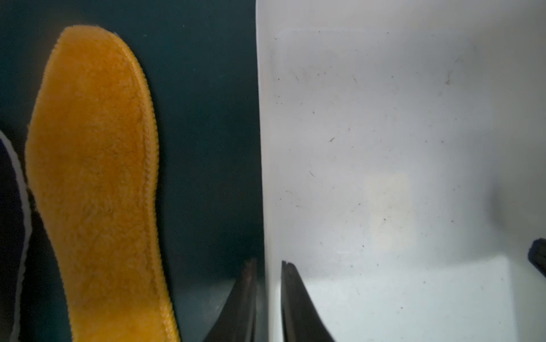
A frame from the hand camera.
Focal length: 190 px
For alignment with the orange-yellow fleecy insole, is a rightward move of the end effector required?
no

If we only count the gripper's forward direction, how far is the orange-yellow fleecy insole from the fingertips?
5.0 centimetres

